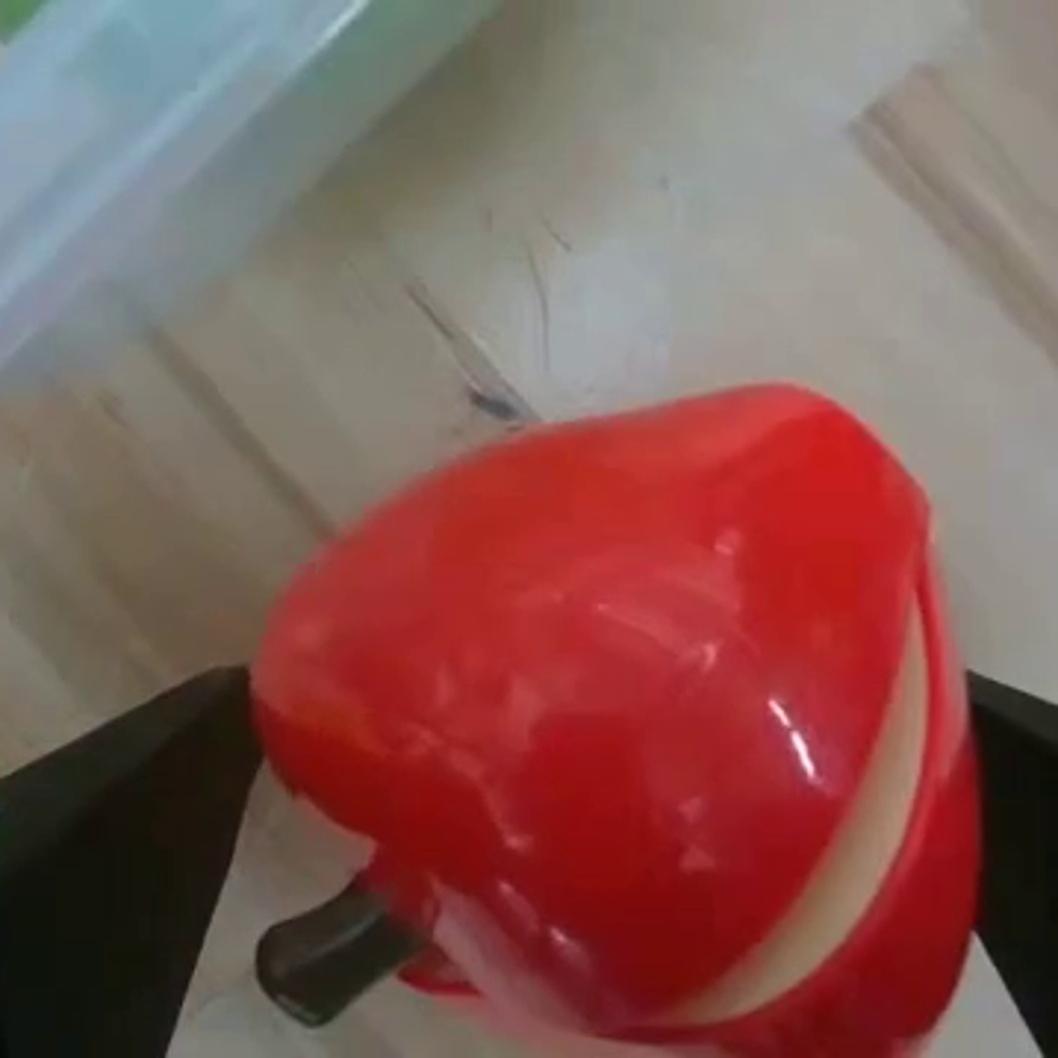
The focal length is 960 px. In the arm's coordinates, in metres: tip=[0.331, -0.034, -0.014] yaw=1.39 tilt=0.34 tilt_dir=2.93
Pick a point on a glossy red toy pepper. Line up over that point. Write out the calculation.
Glossy red toy pepper: pixel (635, 714)
Where the gripper would land: (578, 697)
Gap right in the image ≈ 0.001 m
Gap up in the image ≈ 0.005 m
Image right, in the arm's axes = (cos(yaw), sin(yaw)) = (cos(1.39), sin(1.39)) = (0.180, 0.984)
Image up, in the arm's axes = (-sin(yaw), cos(yaw)) = (-0.984, 0.180)
Move = gap right × image right + gap up × image up = 0.001 × (0.180, 0.984) + 0.005 × (-0.984, 0.180) = (-0.005, 0.002) m
Target = tip + move = (0.331, -0.034) + (-0.005, 0.002) = (0.326, -0.032) m
Distance to move = √((-0.005)² + 0.002²) = 0.005 m
Already lined up (within 0.02 m)? 0.005 < 0.02, so yes
